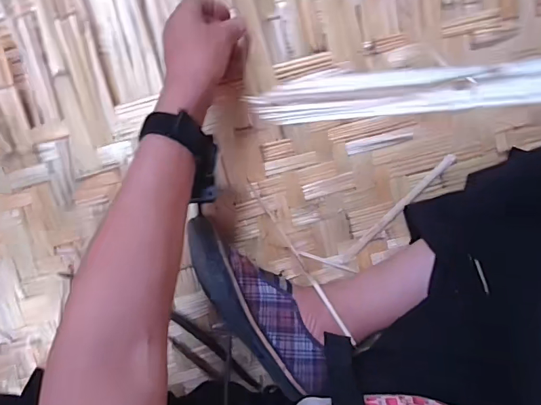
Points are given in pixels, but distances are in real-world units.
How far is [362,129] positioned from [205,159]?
206 mm

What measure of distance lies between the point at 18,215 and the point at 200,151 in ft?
0.934

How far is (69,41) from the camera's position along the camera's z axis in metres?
0.495

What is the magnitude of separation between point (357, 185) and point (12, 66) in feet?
1.405

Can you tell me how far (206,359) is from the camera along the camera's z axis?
56.9cm

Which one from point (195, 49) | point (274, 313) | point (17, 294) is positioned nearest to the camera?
point (195, 49)

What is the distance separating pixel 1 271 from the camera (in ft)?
1.780

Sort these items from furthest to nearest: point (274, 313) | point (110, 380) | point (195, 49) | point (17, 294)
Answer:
1. point (17, 294)
2. point (274, 313)
3. point (195, 49)
4. point (110, 380)

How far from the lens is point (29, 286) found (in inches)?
21.46

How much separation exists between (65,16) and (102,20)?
3.9 cm

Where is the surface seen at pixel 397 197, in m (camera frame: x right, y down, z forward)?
(0.155, -0.006, 0.536)

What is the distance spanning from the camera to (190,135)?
378 mm

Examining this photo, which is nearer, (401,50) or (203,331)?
(401,50)

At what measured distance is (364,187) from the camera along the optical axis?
535mm

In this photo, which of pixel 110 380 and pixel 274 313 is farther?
pixel 274 313

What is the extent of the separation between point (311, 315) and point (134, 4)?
41.0cm

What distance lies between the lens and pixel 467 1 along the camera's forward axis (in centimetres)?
48.8

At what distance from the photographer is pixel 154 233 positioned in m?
0.338

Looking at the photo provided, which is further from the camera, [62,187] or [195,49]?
[62,187]

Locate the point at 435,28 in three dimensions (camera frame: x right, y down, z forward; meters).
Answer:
(0.184, -0.195, 0.491)

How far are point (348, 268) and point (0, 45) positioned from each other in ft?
1.557

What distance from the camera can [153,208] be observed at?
344mm

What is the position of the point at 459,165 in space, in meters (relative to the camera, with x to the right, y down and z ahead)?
(0.227, -0.044, 0.527)
